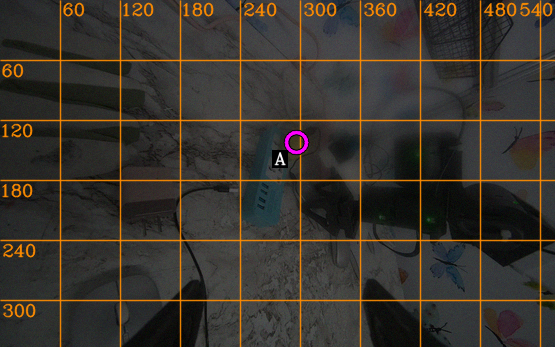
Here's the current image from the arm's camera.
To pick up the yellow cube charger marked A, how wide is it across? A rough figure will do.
53 millimeters
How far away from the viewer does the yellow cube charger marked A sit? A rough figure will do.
302 millimeters
